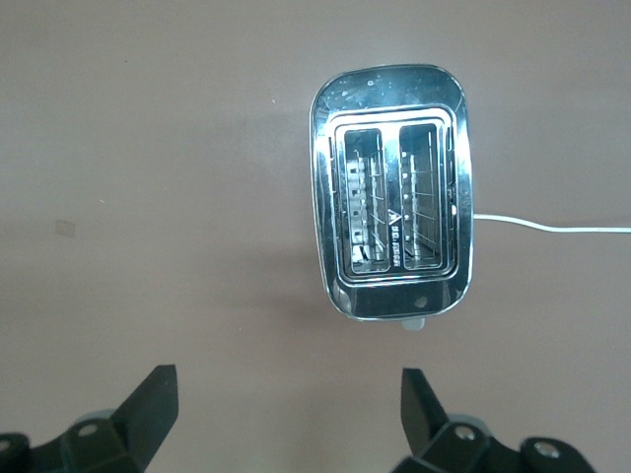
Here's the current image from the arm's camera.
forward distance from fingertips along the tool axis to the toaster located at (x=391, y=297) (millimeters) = 221
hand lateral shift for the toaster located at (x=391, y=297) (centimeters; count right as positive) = 8.8
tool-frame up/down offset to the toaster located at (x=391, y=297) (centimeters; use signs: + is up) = -2.6
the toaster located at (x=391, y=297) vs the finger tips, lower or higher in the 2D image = higher
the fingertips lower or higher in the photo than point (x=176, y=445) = higher
